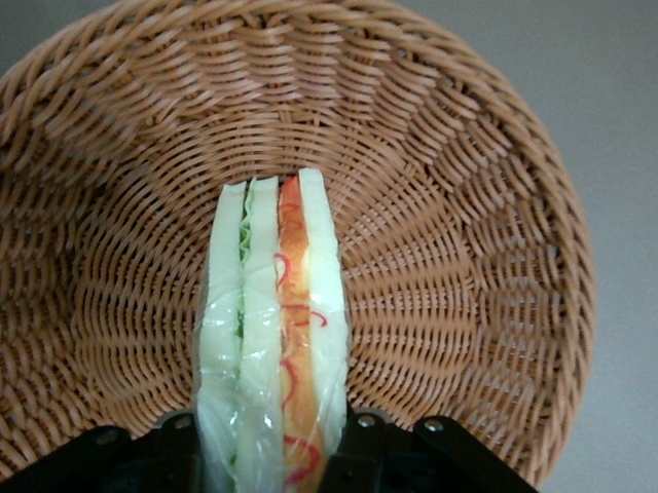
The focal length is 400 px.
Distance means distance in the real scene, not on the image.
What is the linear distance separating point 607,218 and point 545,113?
2.86 inches

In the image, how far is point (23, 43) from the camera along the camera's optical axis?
0.206 m

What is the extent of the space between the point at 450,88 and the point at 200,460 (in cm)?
16.9

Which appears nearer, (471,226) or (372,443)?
(372,443)

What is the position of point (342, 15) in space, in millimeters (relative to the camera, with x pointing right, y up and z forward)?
(5, 98, 164)

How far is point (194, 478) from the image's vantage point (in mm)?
86

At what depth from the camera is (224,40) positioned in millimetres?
173

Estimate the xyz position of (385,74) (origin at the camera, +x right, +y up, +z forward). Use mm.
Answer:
(25, 82, 184)

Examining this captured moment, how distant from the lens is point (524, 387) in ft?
0.644

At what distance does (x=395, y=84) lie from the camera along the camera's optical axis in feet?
0.611

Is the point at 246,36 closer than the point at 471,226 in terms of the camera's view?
Yes

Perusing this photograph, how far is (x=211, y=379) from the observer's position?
4.73 inches

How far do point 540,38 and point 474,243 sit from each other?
124 millimetres

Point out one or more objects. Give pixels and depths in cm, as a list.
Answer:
- basket (463, 257): 21.7 cm
- sandwich (272, 308): 12.9 cm

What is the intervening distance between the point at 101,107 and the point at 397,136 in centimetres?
13.9

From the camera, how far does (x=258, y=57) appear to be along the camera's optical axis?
0.597ft

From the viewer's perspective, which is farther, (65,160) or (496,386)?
(496,386)

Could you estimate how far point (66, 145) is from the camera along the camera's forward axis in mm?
177
